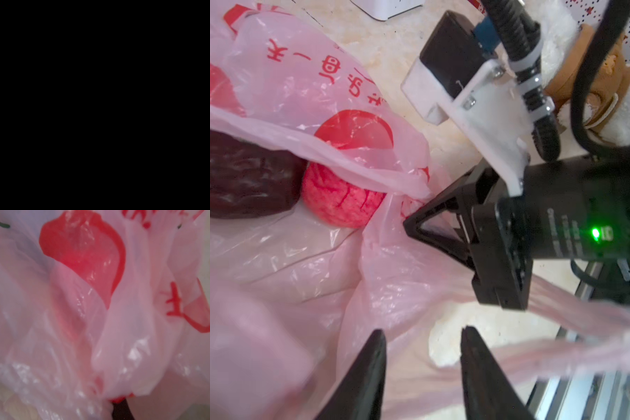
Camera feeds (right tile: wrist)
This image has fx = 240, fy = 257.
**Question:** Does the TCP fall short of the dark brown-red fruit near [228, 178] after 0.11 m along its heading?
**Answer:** no

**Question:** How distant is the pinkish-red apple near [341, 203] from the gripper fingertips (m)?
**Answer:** Looks like 0.109 m.

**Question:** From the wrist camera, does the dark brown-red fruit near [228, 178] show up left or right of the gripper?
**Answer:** Looks like left.

